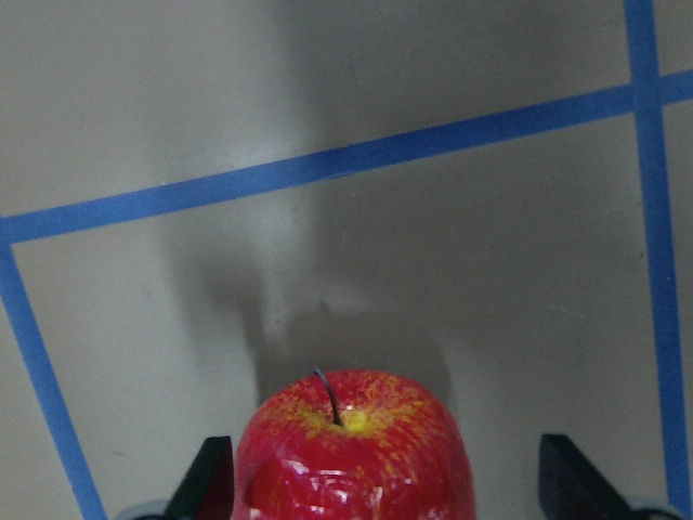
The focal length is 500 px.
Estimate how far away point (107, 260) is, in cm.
18.2
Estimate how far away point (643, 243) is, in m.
0.183
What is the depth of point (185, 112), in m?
0.170
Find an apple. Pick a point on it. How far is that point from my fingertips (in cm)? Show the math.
Where the fingertips would meet: at (388, 441), depth ≈ 16.0 cm
Apple: at (350, 444), depth ≈ 14.0 cm
Ahead = object depth − fingertip depth = 14.0 − 16.0 = -2.0 cm
Right of the fingertips ≈ -1.2 cm
Down from the fingertips ≈ -0.7 cm
Distance = √(ahead² + right² + down²) = √((-2.0)² + (-1.2)² + (-0.7)²) = 2.4 cm
